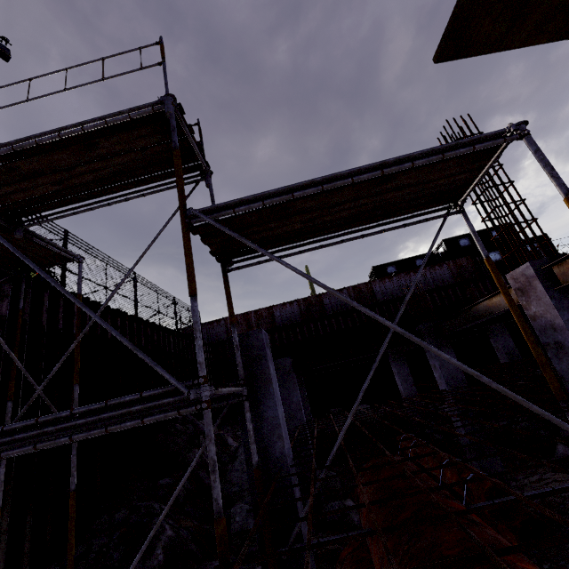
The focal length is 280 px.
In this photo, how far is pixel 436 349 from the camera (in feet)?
8.21

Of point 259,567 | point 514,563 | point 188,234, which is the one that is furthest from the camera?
point 259,567

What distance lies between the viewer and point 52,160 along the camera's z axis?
4.53 metres

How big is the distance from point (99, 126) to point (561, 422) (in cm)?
611

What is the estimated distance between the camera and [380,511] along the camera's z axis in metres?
3.37

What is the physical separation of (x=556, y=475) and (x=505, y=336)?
7.30 meters

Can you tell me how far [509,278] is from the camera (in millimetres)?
5012

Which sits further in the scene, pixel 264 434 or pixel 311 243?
pixel 311 243

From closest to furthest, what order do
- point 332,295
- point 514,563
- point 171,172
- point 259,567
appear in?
point 514,563
point 171,172
point 259,567
point 332,295

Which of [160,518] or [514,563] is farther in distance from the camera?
[160,518]

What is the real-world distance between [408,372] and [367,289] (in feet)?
25.3

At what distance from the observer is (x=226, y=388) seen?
325 centimetres

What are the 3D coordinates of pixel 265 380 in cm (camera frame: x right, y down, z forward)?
(-29, 149, 438)

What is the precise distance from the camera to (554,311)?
430 centimetres

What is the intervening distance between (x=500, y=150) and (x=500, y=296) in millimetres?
3359

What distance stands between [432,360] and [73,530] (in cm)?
964

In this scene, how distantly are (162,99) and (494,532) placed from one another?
243 inches

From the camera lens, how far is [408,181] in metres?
3.80

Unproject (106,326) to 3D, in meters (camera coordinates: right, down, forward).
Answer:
(-1.83, 0.43, 2.93)

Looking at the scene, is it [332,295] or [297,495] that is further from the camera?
[332,295]

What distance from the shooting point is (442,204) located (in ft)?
15.0

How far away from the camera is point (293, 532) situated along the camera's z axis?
350 centimetres

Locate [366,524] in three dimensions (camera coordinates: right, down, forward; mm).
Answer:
(1056, 3076, 3652)
